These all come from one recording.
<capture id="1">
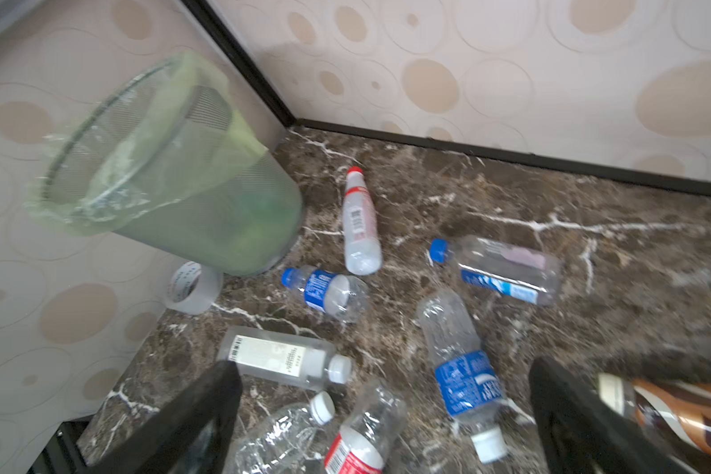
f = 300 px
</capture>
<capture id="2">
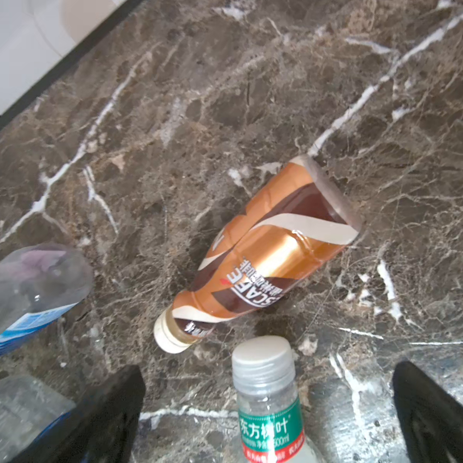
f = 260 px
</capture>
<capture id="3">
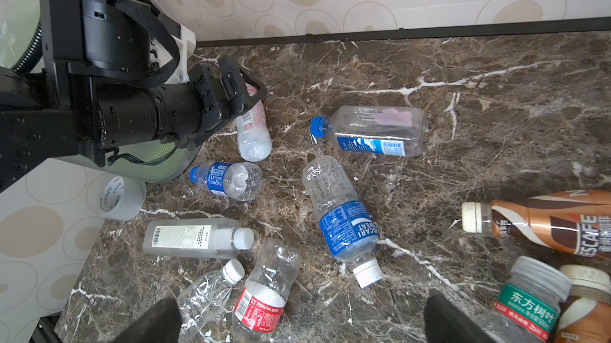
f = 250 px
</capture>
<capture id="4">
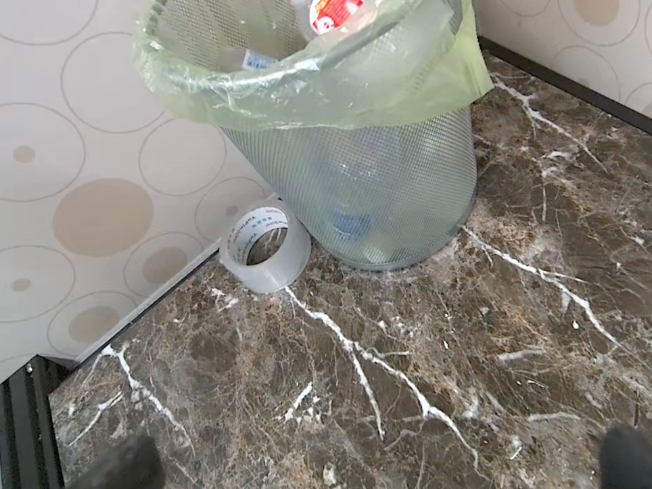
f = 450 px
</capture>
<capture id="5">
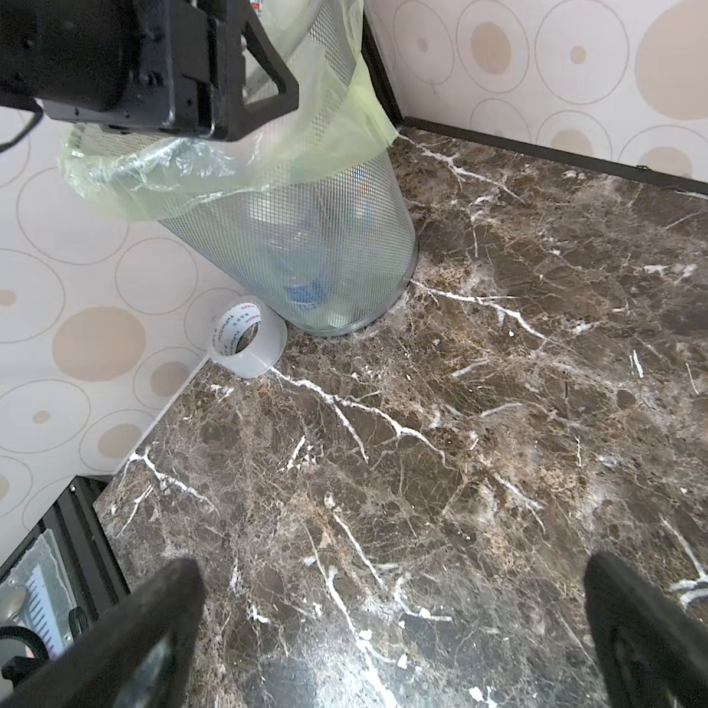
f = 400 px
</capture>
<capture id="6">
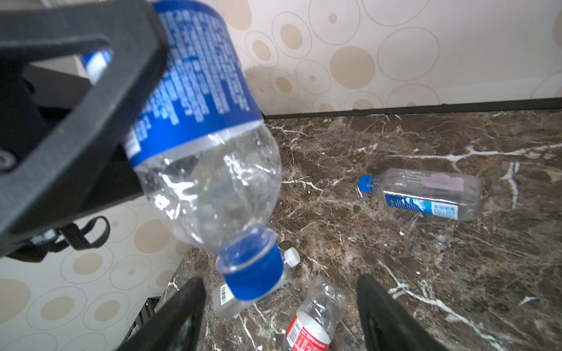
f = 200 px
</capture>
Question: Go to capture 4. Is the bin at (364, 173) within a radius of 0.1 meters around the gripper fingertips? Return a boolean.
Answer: false

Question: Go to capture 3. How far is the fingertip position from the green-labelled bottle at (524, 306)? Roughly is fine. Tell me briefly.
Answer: 0.25 meters in a straight line.

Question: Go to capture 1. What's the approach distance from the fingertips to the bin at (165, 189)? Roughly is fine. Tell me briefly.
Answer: Approximately 0.27 meters.

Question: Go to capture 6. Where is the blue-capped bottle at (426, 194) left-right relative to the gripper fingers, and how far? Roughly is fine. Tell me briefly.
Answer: Probably 0.21 meters to the right.

